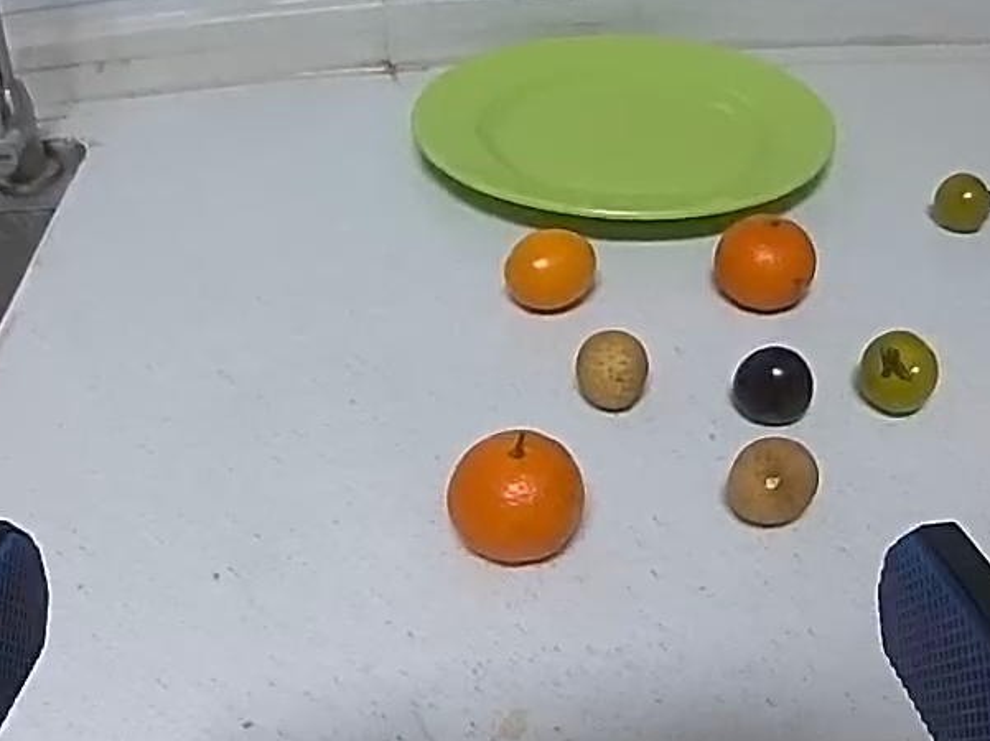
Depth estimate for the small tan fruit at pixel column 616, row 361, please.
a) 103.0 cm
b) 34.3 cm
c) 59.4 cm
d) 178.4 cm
b
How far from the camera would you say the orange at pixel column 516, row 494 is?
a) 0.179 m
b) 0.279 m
b
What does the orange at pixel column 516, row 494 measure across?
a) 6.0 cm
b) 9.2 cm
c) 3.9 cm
c
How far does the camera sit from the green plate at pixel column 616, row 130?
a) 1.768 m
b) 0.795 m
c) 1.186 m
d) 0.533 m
d
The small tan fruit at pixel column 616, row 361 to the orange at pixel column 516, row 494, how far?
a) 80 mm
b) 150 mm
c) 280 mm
a
